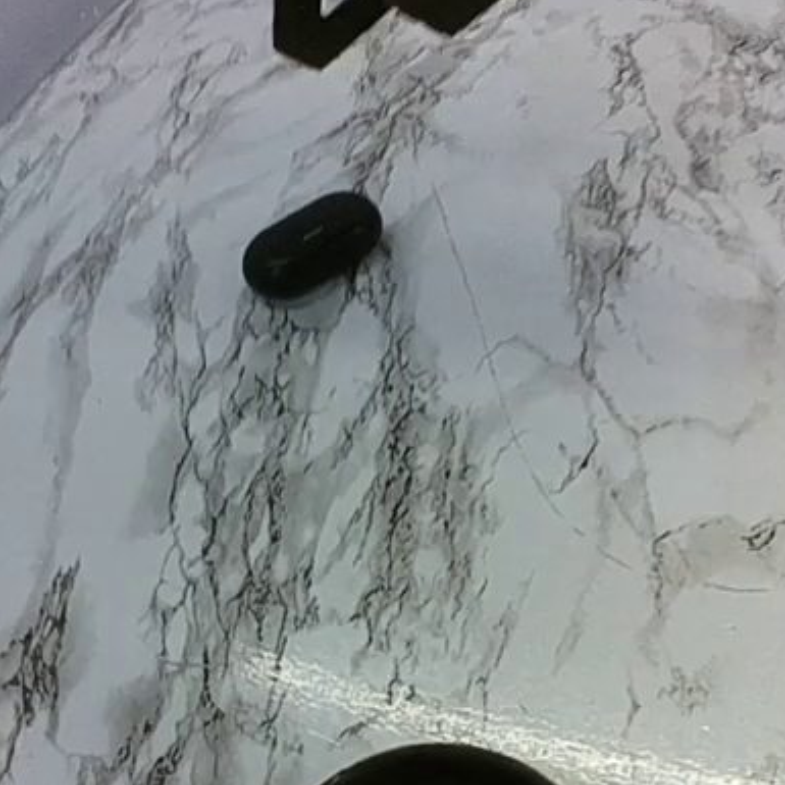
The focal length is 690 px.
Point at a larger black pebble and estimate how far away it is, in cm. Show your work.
Location: (329, 235)
Endpoints: (247, 282), (378, 210)
Size in pixels = √((378 - 247)² + (282 - 210)²) = 149 px
Real size ≈ 6.6 cm
Depth = focal length × real size / size in pixels = 690 × 6.6 / 149 = 30.6 cm
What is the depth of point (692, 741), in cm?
19.8
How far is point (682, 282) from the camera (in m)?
0.27
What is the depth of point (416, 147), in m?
0.33
